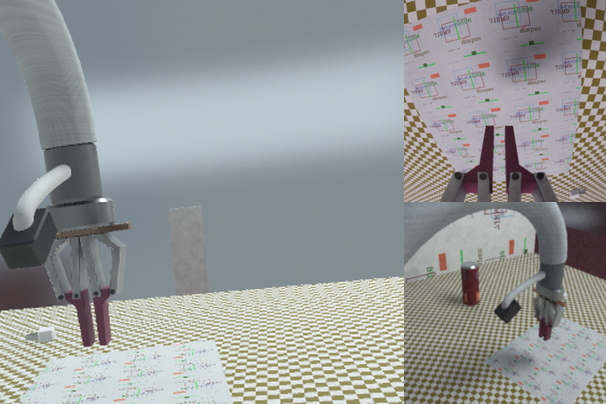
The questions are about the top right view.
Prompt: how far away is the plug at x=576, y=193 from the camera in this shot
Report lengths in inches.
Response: That's 12.8 inches.

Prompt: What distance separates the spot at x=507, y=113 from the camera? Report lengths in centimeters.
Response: Looks like 20.4 centimeters.

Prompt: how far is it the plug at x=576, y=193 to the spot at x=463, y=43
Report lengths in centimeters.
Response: About 38.3 centimeters apart.

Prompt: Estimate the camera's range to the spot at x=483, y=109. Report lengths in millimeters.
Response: Roughly 200 millimeters.

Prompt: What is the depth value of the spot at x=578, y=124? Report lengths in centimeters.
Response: 21.4 centimeters, roughly.

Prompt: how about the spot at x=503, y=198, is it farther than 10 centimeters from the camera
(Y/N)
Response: Y

